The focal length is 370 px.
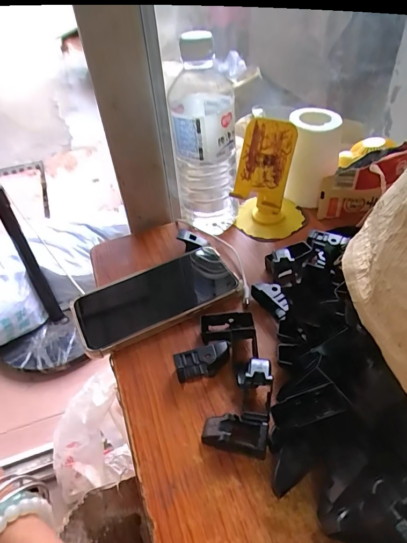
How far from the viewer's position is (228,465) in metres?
0.277

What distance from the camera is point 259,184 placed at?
0.426 metres

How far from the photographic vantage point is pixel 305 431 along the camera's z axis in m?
0.265

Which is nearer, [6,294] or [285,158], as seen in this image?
[285,158]

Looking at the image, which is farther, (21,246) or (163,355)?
(21,246)

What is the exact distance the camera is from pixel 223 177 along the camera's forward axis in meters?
0.435

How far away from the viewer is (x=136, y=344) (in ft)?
1.175

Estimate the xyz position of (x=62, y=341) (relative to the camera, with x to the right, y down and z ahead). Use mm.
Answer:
(-405, 199, 1066)

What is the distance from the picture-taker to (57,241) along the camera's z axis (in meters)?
1.120

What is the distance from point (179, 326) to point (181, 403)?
78 millimetres

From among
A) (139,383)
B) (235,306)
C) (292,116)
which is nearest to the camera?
(139,383)

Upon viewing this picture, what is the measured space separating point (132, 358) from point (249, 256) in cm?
20.5

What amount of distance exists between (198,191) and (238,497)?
32.1cm

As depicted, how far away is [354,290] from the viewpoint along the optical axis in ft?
0.847

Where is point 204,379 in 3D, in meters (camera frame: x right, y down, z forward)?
(0.001, 0.095, 0.327)

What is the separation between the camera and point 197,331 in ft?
1.202

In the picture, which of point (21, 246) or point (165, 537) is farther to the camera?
point (21, 246)

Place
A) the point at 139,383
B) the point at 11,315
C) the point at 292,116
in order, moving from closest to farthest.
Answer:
the point at 139,383, the point at 292,116, the point at 11,315

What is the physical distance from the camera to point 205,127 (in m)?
0.376

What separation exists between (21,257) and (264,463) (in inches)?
37.15

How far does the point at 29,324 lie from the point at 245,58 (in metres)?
1.400

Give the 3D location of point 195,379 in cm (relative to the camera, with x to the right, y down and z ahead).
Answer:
(-0.7, 9.5, 32.8)

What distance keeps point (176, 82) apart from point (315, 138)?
0.570ft
